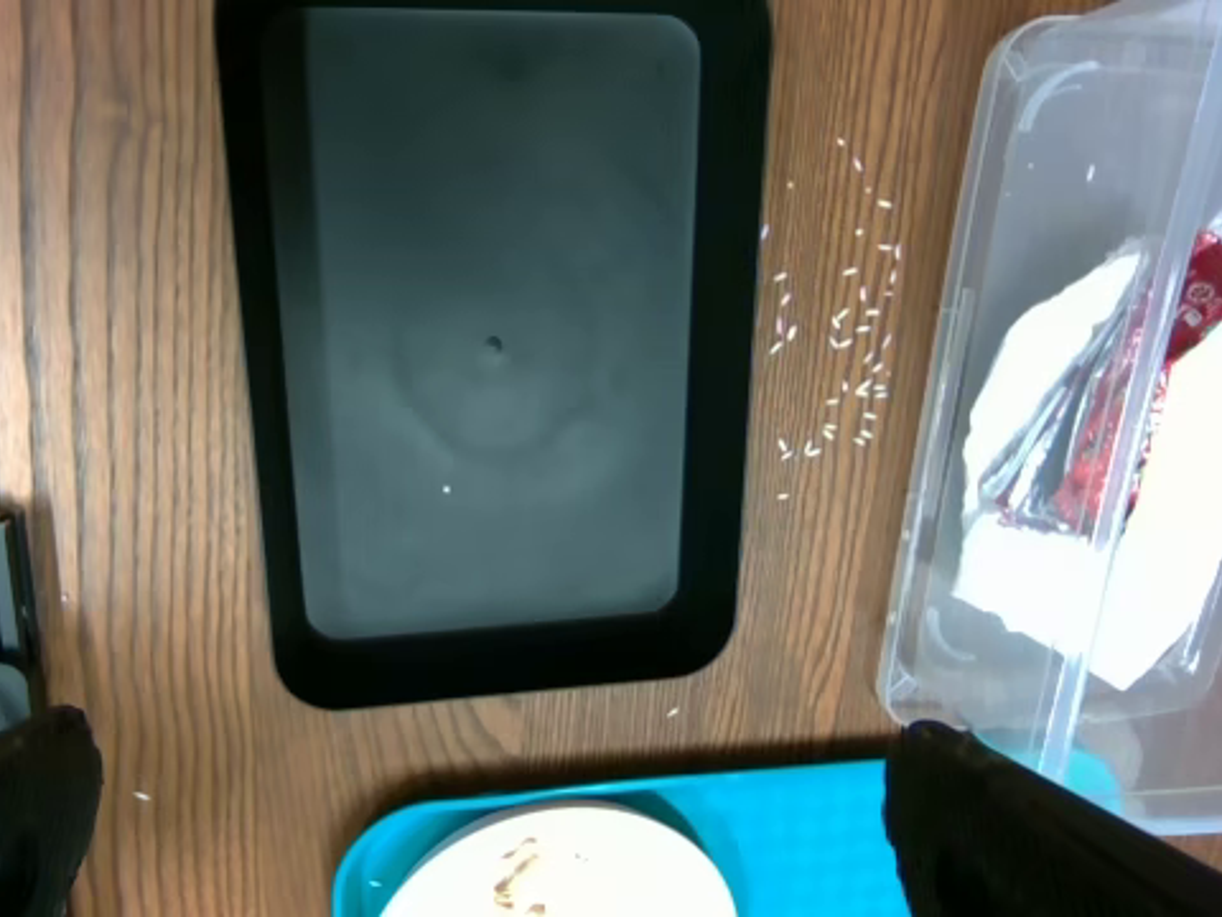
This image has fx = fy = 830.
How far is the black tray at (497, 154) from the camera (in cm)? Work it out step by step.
Physical size ≈ 20.6 cm
Edges: (248, 354), (749, 354)
Size in the image = 749 − 248 = 501 px
Distance from the camera = focal length × physical size / size in the image = 830 × 20.6 / 501 = 34.1 cm
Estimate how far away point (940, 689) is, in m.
0.41
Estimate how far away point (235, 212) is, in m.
0.30
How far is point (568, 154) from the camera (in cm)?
32.0
